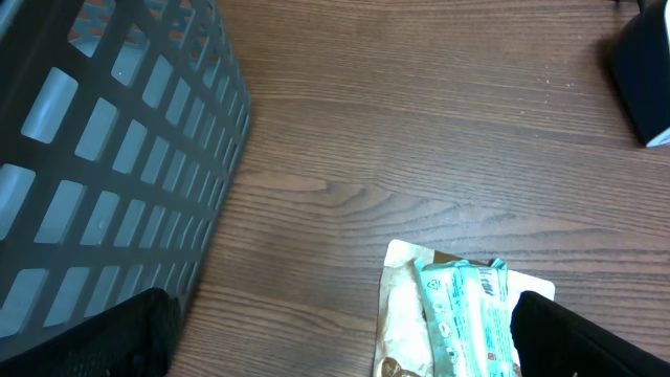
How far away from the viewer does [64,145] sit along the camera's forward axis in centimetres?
14.1

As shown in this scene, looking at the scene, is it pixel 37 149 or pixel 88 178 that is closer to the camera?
pixel 37 149

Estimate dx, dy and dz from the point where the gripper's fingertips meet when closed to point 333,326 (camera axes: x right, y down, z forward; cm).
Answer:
(-0.2, 9.5, 22.5)

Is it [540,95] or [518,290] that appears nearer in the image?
[518,290]

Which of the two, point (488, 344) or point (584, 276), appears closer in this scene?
point (488, 344)

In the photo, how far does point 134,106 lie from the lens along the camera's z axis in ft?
0.578

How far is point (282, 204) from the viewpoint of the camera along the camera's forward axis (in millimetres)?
348

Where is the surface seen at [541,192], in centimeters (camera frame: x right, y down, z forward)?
(20.1, 0.3, 33.2)

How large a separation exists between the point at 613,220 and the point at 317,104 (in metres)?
0.315

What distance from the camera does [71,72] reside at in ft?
0.444

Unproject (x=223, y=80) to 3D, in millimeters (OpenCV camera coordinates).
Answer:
(-91, -88, 271)

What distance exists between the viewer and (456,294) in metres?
0.283

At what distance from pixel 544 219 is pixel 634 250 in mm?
83

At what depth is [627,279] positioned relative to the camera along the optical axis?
1.017 ft

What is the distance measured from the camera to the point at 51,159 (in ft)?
0.452

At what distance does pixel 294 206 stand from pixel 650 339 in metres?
0.344

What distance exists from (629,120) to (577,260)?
6.10 inches

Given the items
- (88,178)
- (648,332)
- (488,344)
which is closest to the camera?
(88,178)

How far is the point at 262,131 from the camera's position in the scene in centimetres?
36.7

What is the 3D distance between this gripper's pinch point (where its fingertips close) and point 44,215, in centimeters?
13.2

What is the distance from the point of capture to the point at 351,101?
1.206ft

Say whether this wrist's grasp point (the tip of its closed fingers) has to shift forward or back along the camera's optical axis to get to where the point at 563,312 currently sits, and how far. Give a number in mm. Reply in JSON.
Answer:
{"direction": "back", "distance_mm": 17}

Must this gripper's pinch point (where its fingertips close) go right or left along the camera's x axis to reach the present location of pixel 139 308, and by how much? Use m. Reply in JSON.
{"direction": "left", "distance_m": 0.047}

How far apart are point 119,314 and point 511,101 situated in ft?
1.254

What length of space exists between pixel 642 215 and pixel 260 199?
0.372 m

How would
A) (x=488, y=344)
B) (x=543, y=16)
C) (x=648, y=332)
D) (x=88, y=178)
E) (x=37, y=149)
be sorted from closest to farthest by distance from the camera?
(x=37, y=149) → (x=88, y=178) → (x=488, y=344) → (x=648, y=332) → (x=543, y=16)

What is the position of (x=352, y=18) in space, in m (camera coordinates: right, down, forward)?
(0.018, -0.197, 0.390)
